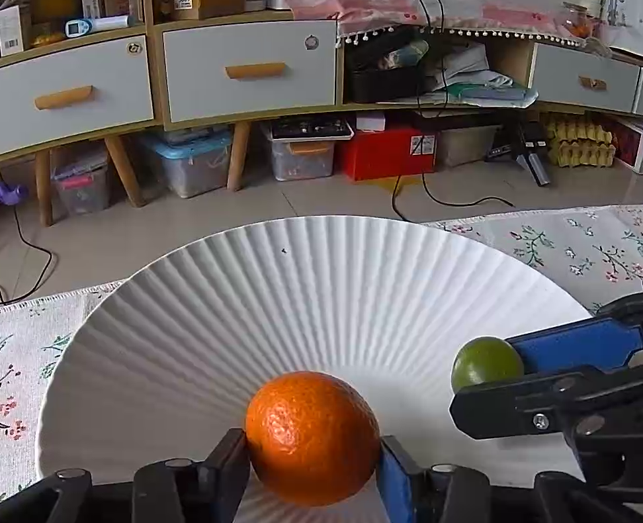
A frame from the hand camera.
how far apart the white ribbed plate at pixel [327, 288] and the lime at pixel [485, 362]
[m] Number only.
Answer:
0.086
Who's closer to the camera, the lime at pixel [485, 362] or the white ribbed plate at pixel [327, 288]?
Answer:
lime
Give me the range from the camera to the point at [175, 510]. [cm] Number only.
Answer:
7.7
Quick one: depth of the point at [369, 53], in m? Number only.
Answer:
0.985
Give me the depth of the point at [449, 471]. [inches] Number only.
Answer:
3.9
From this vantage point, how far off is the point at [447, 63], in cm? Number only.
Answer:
109.4
